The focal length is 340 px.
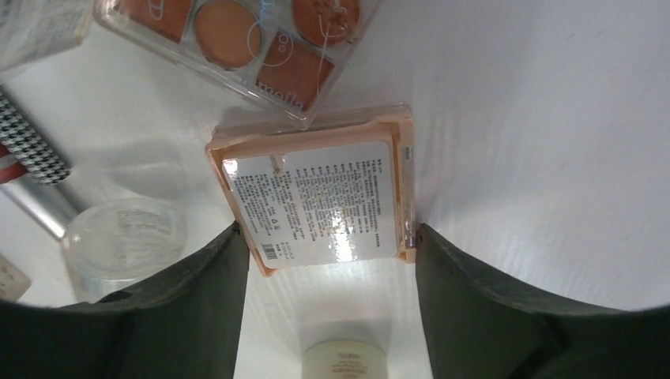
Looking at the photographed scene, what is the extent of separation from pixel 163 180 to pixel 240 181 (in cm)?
4.0

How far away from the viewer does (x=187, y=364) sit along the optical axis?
77 mm

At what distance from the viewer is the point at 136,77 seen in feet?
0.36

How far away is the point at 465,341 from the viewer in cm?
8.6

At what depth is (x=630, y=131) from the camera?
11.9 centimetres

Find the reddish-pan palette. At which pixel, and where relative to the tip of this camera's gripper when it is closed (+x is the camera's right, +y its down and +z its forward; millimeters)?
[237,39], offset (-27, -59, -54)

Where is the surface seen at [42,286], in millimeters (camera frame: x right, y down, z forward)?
(-154, 50, 176)

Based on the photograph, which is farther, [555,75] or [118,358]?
[555,75]

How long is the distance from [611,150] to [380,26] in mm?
98

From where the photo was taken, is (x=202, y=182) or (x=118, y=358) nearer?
(x=118, y=358)

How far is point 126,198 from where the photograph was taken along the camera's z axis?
13.9 cm

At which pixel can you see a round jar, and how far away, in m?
(344, 359), 0.196 m

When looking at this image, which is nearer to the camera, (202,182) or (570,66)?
(570,66)

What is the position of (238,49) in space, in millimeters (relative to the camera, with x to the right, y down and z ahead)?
(-29, -40, 97)

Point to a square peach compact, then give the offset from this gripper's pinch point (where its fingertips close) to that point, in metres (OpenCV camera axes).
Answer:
[324, 193], offset (-0.003, -0.016, -0.032)

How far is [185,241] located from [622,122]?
0.584 ft

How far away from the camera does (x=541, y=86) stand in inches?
4.30

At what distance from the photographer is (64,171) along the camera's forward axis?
0.13m

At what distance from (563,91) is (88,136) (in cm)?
16.5

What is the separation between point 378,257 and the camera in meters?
0.14
